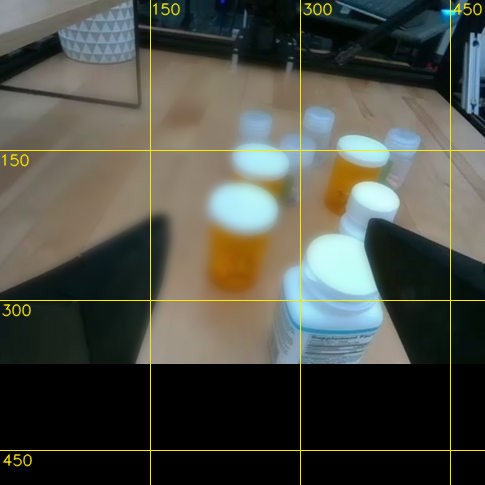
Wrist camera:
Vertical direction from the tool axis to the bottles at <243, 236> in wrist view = down
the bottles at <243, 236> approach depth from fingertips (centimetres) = 10
